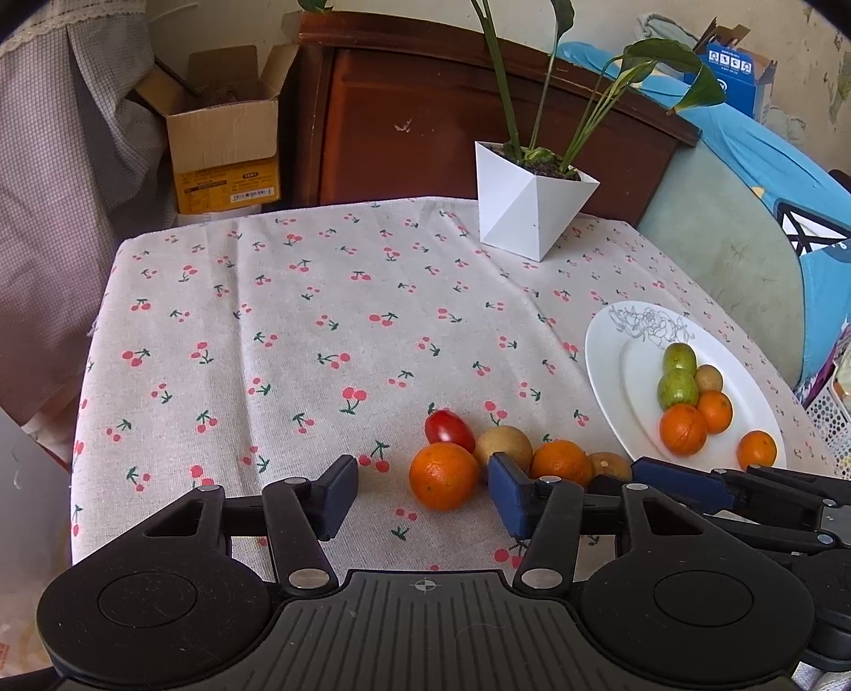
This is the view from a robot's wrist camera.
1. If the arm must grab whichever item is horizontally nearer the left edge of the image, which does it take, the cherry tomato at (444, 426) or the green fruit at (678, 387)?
the cherry tomato
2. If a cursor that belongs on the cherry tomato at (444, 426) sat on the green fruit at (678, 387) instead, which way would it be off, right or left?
right
